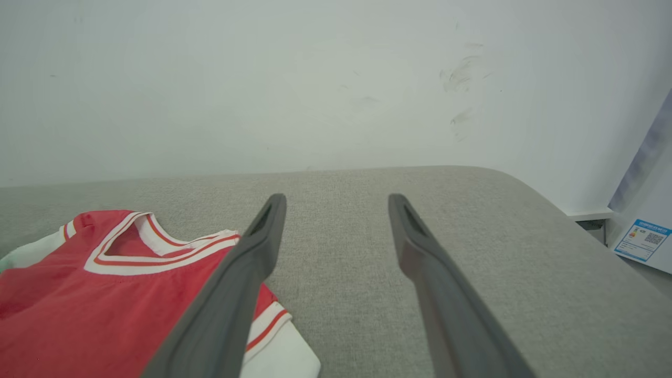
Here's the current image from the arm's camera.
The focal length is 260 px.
Seen from the camera, the white wall at (315, 79) lies further off than the garment at (105, 293) by about 355 millimeters.
The 3D distance between pixel (113, 354) and the garment at (105, 293) comes to 47 millimeters.
The vector from pixel (403, 238) to the white wall at (315, 79) has a length of 500 millimeters.
The photo places pixel (216, 257) at a depth of 200 millimeters.
